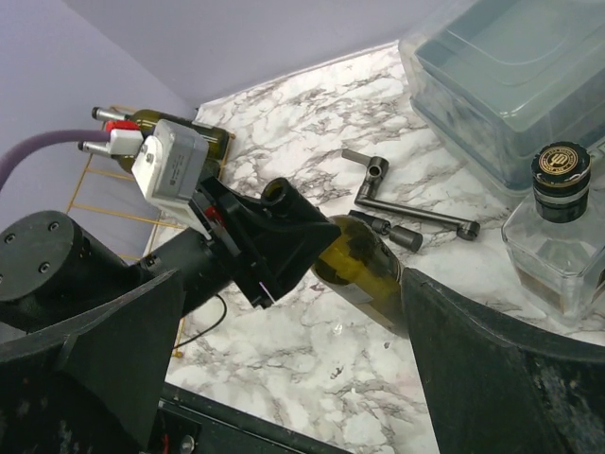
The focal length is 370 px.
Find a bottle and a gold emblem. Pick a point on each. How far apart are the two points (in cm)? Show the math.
Bottle: pixel (357, 267), depth: about 34.2 cm
Gold emblem: pixel (558, 160), depth: about 20.6 cm
Offset in the image plane: about 12.0 cm
Depth offset = 34.2 - 20.6 = 13.6 cm
Straight-line distance = sqrt(offset in the image plane^2 + depth offset^2) = sqrt(12.0^2 + 13.6^2) = 18.1 cm
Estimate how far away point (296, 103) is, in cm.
82.0
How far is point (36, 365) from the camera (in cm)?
6.9
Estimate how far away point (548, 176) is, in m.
0.21
